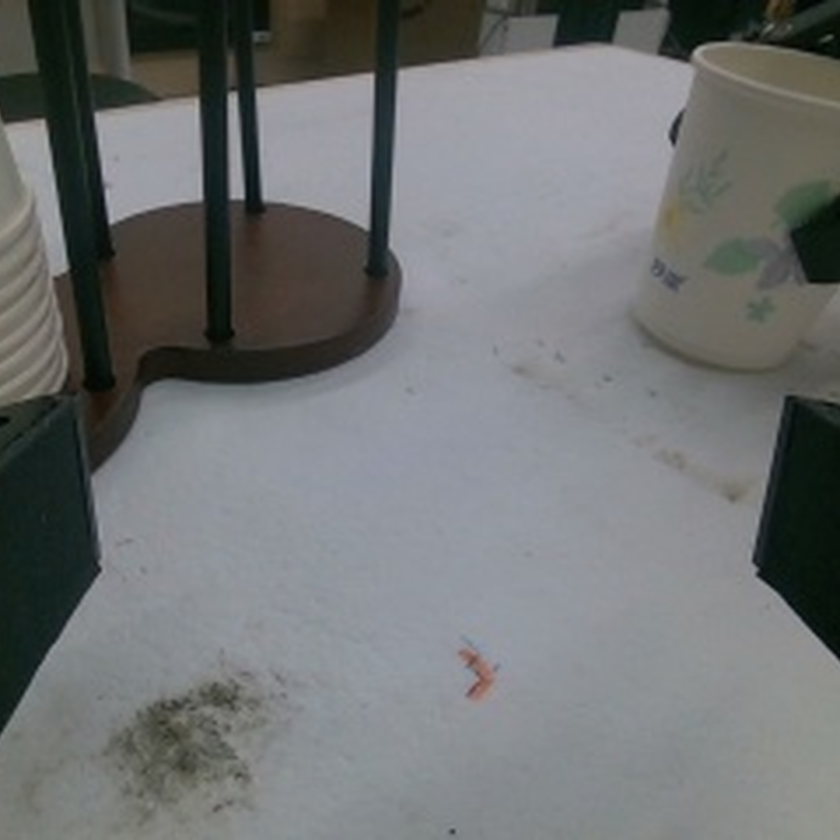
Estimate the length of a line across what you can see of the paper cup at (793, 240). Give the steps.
Real size ≈ 9.6 cm
Opposite edges: (763, 365), (837, 59)
Size in the image = √((837 − 763)² + (365 − 59)²) = 315 px
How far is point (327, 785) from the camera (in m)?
0.126
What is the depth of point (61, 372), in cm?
19.0
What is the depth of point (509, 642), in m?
0.152
